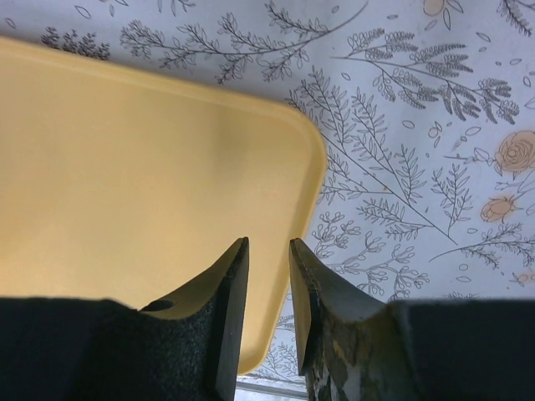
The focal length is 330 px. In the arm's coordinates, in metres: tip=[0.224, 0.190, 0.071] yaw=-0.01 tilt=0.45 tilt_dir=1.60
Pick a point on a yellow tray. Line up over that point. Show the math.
Yellow tray: at (136, 173)
Spot straight below the gripper: (271, 191)
Error right in the image ≈ -0.084 m
Error up in the image ≈ 0.012 m
Image right, in the arm's axes = (cos(yaw), sin(yaw)) = (cos(-0.01), sin(-0.01)) = (1.000, -0.010)
Image up, in the arm's axes = (-sin(yaw), cos(yaw)) = (0.010, 1.000)
Move = error right × image right + error up × image up = -0.084 × (1.000, -0.010) + 0.012 × (0.010, 1.000) = (-0.084, 0.013) m
Goal = tip + move = (0.224, 0.190) + (-0.084, 0.013) = (0.140, 0.203) m
Length of the move = √((-0.084)² + 0.013²) = 0.085 m
Lined up already (within 0.02 m)? 0.085 ≥ 0.02, so no
